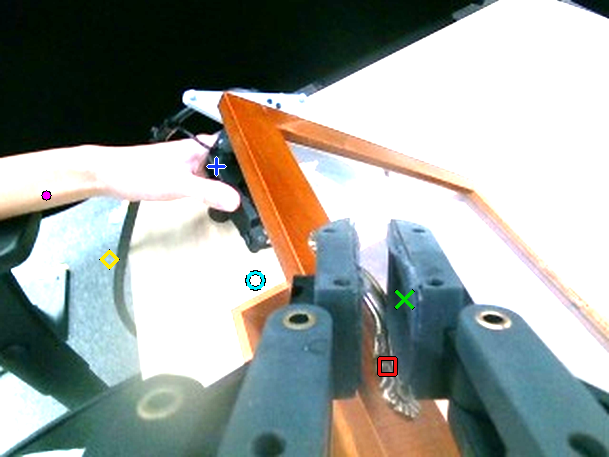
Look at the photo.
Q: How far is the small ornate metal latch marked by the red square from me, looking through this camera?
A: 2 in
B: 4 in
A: B
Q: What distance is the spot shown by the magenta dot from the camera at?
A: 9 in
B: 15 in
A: B
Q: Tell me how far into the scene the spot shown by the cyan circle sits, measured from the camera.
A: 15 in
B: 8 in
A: A
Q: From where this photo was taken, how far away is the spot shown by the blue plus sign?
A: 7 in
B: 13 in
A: B
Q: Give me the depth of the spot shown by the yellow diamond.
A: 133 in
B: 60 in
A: B
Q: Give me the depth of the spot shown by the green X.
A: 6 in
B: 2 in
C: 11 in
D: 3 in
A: D
